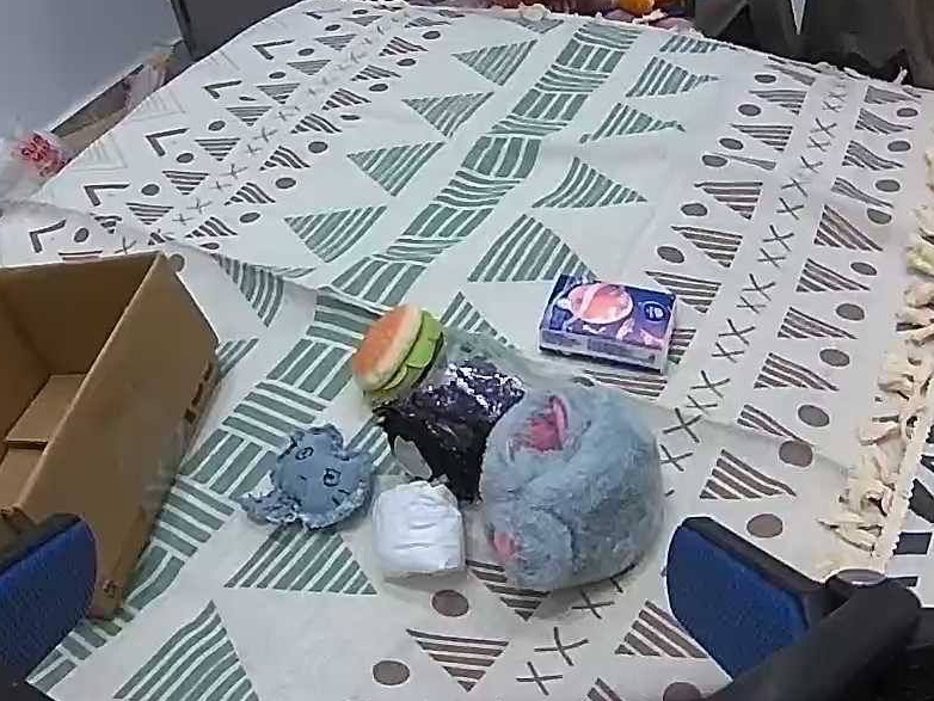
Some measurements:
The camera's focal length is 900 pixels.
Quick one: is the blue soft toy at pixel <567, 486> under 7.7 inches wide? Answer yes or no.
yes
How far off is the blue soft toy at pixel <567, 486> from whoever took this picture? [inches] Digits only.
14.7
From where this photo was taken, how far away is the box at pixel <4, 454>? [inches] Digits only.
22.2
